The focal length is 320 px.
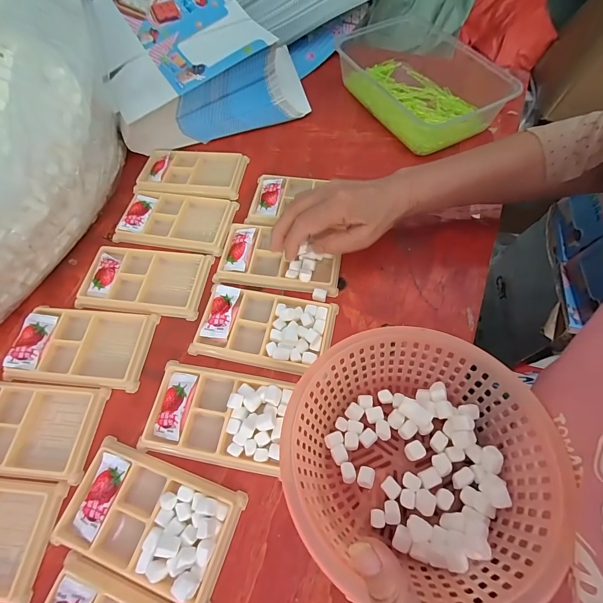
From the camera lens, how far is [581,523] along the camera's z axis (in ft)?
0.534

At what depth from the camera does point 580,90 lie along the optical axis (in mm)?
668

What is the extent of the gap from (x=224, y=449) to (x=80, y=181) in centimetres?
30.0

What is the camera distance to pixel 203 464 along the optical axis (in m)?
0.274

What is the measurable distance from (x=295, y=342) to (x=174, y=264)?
0.570 feet

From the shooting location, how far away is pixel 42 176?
1.030 feet

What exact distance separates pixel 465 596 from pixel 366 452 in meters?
0.103

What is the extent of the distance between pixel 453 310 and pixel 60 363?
40.0cm

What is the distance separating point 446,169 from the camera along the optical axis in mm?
312

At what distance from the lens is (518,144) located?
296 millimetres

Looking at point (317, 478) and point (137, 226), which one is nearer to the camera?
point (317, 478)

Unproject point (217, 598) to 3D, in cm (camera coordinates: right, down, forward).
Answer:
(-6.2, 22.0, 23.5)

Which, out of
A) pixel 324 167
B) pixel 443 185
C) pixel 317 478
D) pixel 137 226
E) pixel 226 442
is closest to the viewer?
pixel 317 478

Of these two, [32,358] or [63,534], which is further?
[32,358]

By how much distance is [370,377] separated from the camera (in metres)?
0.282

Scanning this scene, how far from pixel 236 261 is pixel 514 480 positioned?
1.008 feet

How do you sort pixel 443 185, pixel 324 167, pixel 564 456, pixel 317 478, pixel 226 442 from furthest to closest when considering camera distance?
pixel 324 167, pixel 443 185, pixel 226 442, pixel 317 478, pixel 564 456

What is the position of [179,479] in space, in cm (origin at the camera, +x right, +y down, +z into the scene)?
(-10.0, 14.7, 26.2)

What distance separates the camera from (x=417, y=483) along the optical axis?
236 mm

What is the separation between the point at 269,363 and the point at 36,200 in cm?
28.3

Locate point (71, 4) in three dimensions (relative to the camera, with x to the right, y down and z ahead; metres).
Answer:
(-0.242, -0.312, 0.334)

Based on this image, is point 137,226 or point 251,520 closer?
point 251,520

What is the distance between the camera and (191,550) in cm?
23.4
